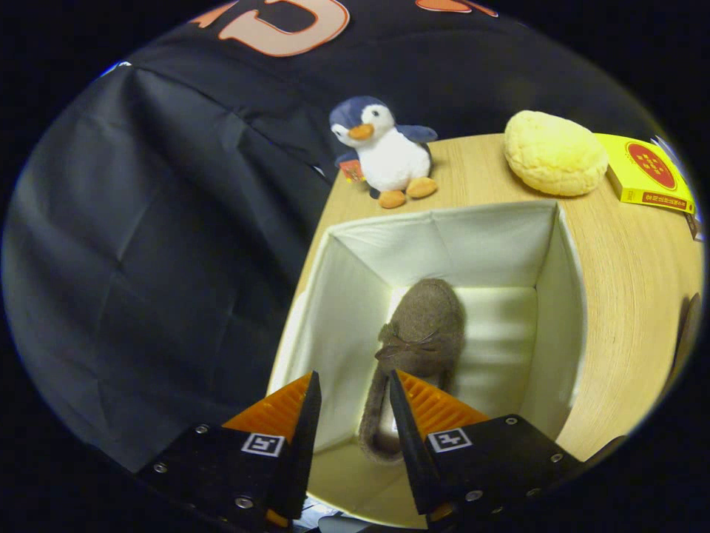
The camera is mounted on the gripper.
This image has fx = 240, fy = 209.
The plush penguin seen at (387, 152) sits 336 mm from the camera.
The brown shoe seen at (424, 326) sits 226 mm from the camera.
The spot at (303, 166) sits 767 mm from the camera.
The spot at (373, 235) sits 204 mm from the camera.
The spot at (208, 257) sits 604 mm from the camera.
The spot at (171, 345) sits 505 mm from the camera.
